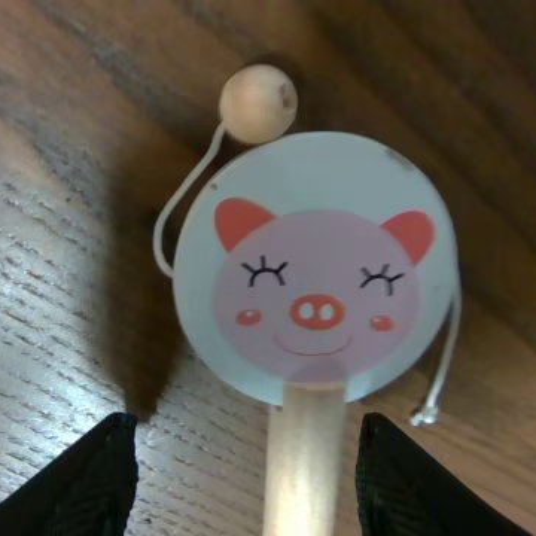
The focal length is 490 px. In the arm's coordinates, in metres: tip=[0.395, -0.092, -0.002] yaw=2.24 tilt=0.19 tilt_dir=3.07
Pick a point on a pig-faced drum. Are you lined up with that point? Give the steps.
Pig-faced drum: pixel (313, 283)
Going straight down, the gripper lands at: (229, 413)
Error right in the image ≈ 0.013 m
Error up in the image ≈ 0.033 m
Image right, in the arm's axes = (cos(yaw), sin(yaw)) = (cos(2.24), sin(2.24)) = (-0.620, 0.784)
Image up, in the arm's axes = (-sin(yaw), cos(yaw)) = (-0.784, -0.620)
Move = error right × image right + error up × image up = 0.013 × (-0.620, 0.784) + 0.033 × (-0.784, -0.620) = (-0.034, -0.010) m
New position = tip + move = (0.395, -0.092) + (-0.034, -0.010) = (0.361, -0.102) m
Distance to move = √((-0.034)² + (-0.010)²) = 0.035 m
Lined up (within 0.02 m)? 0.035 ≥ 0.02, so no
